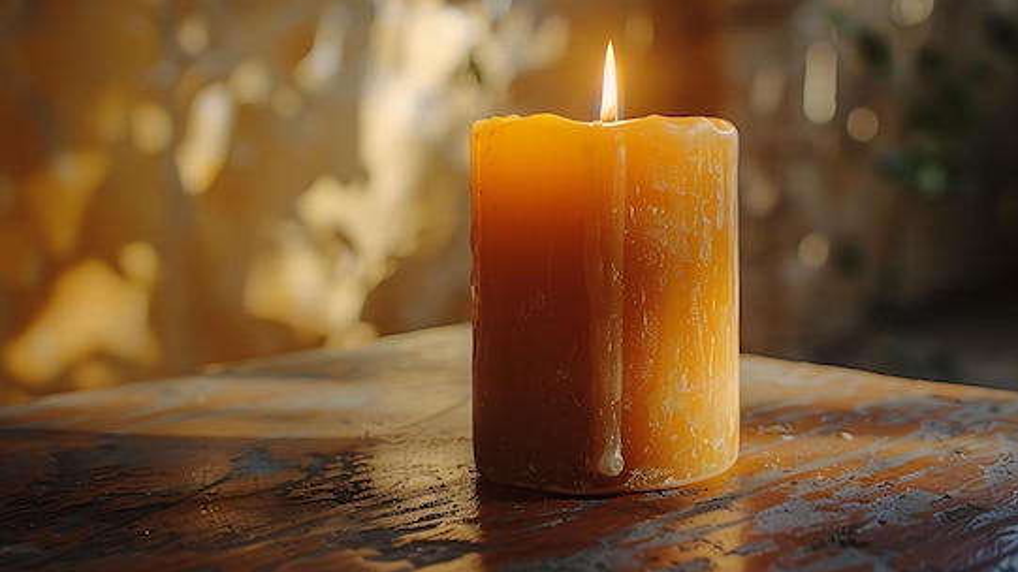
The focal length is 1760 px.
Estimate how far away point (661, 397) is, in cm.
44.9
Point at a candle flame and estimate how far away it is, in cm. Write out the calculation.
Pixel: (608, 89)
Edges: (608, 121), (610, 42)
Size in the image = √((610 - 608)² + (121 - 42)²) = 79 px
Actual size ≈ 2.1 cm
Depth = focal length × actual size / size in the image = 1760 × 2.1 / 79 = 46.8 cm
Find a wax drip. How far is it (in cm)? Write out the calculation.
Pixel: (608, 313)
Edges: (604, 475), (620, 143)
Size in the image = √((620 - 604)² + (475 - 143)²) = 332 px
Actual size ≈ 8.3 cm
Depth = focal length × actual size / size in the image = 1760 × 8.3 / 332 = 44.0 cm
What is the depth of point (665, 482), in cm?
45.2
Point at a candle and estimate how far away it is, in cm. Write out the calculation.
Pixel: (603, 300)
Edges: (606, 492), (610, 47)
Size in the image = √((610 - 606)² + (492 - 47)²) = 445 px
Actual size ≈ 11.3 cm
Depth = focal length × actual size / size in the image = 1760 × 11.3 / 445 = 44.7 cm
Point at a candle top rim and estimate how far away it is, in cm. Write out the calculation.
Pixel: (620, 123)
Edges: (477, 121), (734, 125)
Size in the image = √((734 - 477)² + (125 - 121)²) = 257 px
Actual size ≈ 6.8 cm
Depth = focal length × actual size / size in the image = 1760 × 6.8 / 257 = 46.6 cm
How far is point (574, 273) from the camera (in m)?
0.444
